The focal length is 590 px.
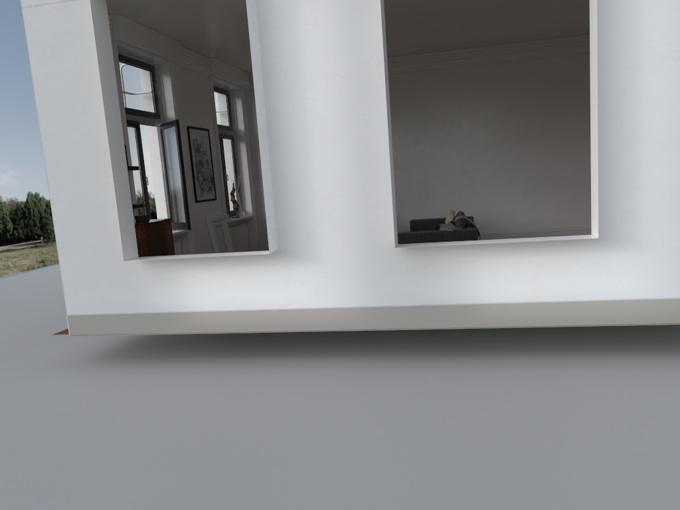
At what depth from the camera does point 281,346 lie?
7237mm

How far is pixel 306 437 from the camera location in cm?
463

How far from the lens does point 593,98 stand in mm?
5305

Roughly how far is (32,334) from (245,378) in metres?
4.55

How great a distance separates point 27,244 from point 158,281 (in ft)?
19.0

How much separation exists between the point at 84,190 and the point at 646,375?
6.09 m

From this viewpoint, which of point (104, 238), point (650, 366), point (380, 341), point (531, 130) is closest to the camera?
point (650, 366)

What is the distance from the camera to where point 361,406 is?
5172 mm

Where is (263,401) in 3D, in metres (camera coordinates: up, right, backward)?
(-1.24, -0.70, -5.45)

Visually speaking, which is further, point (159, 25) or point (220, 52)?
point (220, 52)

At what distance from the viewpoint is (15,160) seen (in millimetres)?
10743

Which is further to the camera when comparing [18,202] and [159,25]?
[18,202]

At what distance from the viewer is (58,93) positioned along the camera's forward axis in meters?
6.46

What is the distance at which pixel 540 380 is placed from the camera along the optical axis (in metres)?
5.47

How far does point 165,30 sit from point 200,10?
1159mm

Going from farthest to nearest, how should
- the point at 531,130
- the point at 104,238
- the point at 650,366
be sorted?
the point at 531,130
the point at 104,238
the point at 650,366

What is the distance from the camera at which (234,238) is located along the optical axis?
12372mm

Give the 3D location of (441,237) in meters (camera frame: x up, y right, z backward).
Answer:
(0.48, 1.58, -9.21)

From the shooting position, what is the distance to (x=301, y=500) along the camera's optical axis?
3.72 metres

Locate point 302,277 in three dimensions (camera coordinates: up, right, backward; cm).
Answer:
(-11, -40, -626)

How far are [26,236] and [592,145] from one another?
9.84 m

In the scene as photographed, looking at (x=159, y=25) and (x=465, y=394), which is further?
(x=159, y=25)

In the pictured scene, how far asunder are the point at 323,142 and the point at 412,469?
336 centimetres
